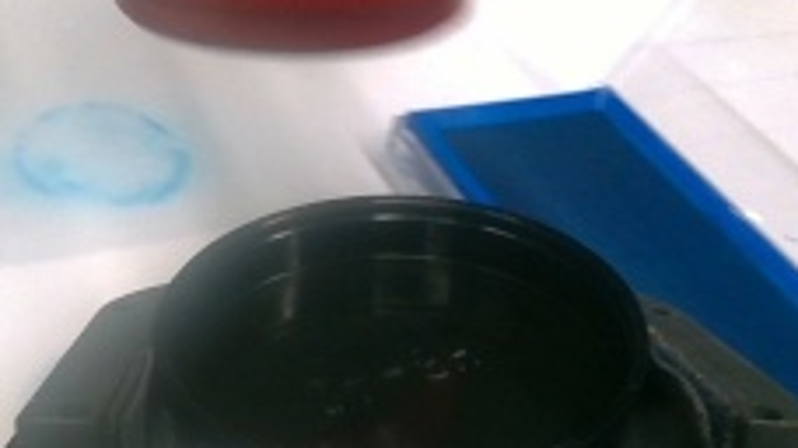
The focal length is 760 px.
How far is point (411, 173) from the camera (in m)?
0.232
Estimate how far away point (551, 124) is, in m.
0.246
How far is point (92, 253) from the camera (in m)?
0.194
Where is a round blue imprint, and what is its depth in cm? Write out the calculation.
Location: (96, 155)
Edge pixels: (18, 141), (188, 165)
Span in pixels = √((188 - 18)² + (165 - 141)²) = 172 px
Actual span ≈ 4.8 cm
Distance = focal length × actual span / span in pixels = 760 × 4.8 / 172 = 21.2 cm
